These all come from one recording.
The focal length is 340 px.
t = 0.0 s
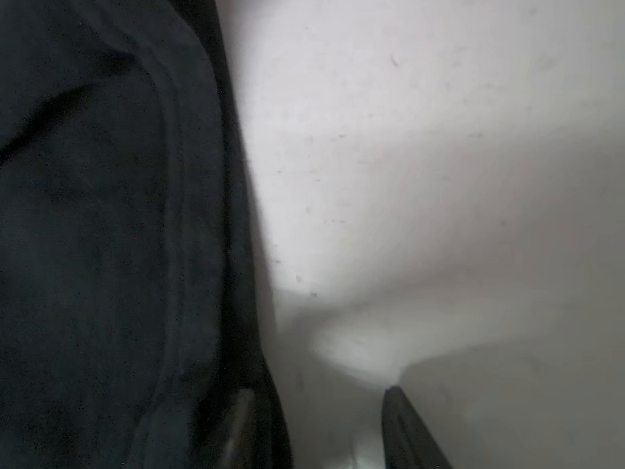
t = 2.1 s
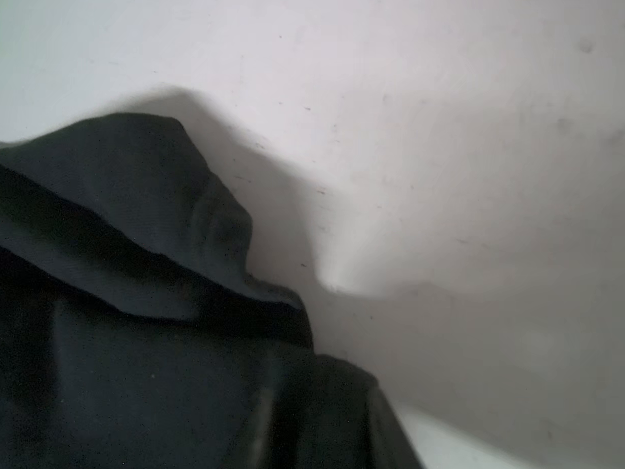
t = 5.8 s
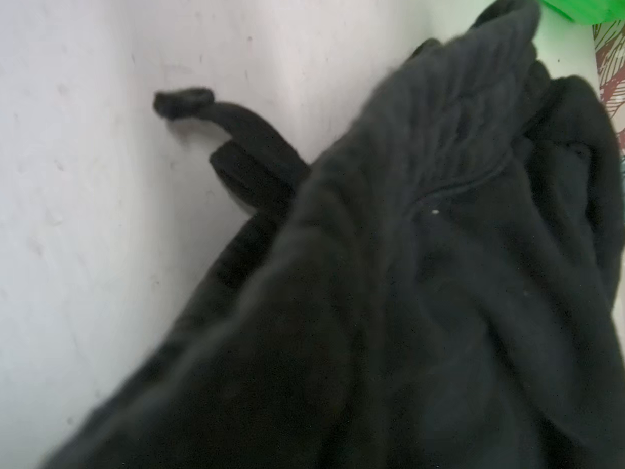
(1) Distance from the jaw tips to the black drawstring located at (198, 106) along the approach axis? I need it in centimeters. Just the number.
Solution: 4.2
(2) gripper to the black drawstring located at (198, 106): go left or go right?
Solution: left
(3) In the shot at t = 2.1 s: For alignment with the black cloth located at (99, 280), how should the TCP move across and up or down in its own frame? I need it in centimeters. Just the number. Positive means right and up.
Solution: [-8.2, 0.7]
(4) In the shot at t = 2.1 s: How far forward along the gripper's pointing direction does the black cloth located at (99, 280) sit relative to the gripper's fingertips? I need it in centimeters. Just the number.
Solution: 4.3
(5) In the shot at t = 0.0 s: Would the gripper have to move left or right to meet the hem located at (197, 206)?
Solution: left
